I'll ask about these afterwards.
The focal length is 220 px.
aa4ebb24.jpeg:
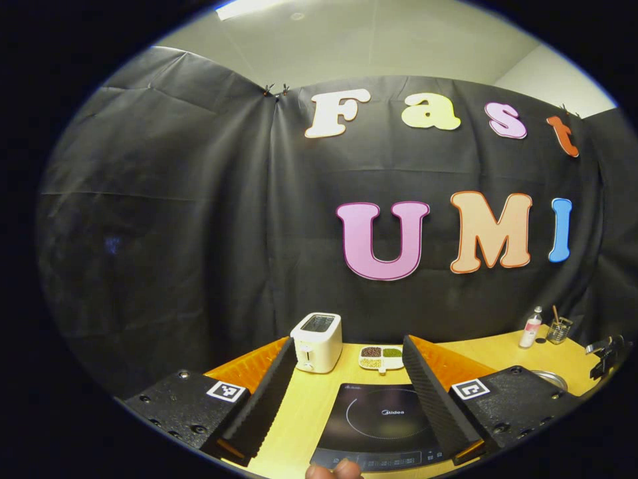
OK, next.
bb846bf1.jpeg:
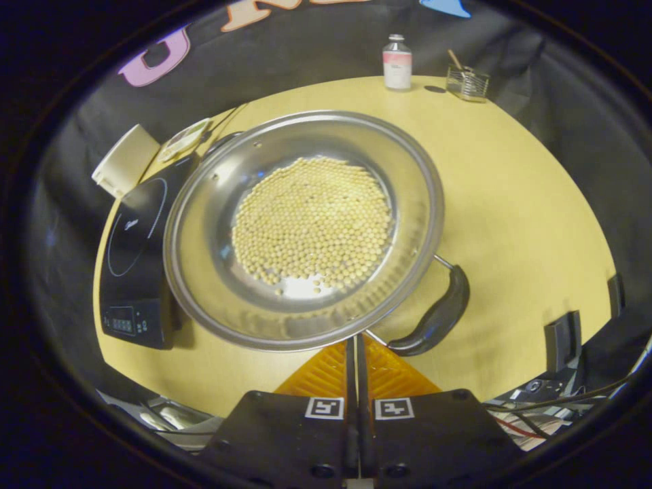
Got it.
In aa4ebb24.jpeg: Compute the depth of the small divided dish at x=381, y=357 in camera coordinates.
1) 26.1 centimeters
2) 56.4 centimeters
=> 2) 56.4 centimeters
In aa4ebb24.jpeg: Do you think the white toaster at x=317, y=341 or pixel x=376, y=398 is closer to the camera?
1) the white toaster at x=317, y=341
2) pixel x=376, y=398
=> 2) pixel x=376, y=398
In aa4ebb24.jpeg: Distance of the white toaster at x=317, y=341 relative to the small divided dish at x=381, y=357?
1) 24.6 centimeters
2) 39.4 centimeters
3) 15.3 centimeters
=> 1) 24.6 centimeters
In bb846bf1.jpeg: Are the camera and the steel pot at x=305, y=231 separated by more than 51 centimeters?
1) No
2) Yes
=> 1) No
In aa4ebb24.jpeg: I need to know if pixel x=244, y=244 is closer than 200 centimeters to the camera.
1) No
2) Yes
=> 2) Yes
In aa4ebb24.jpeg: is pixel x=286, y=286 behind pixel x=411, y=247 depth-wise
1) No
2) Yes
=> 2) Yes
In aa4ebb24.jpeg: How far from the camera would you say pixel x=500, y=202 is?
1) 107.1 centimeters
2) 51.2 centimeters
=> 2) 51.2 centimeters
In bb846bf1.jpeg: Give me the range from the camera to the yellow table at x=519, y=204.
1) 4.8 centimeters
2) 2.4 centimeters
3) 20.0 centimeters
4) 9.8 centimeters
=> 3) 20.0 centimeters
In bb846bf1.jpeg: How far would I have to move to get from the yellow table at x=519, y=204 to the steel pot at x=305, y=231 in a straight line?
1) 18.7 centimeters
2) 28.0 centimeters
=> 2) 28.0 centimeters
